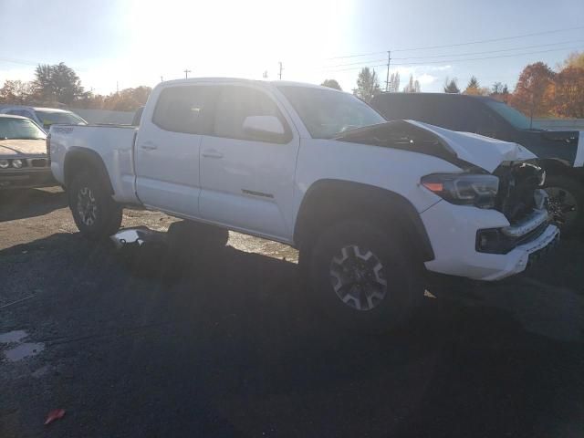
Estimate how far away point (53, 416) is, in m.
2.520
